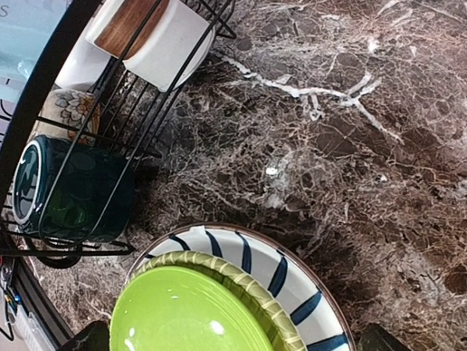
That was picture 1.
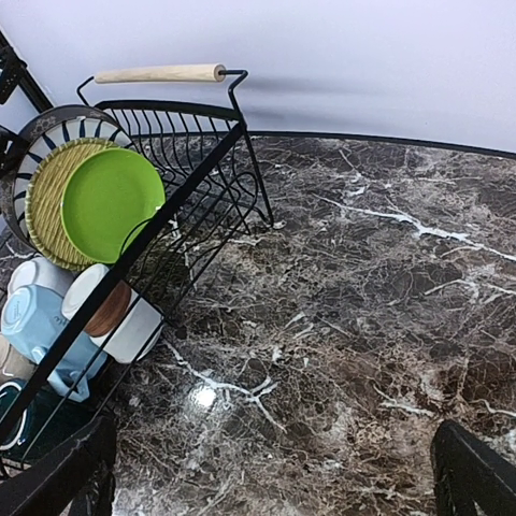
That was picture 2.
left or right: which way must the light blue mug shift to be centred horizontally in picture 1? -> right
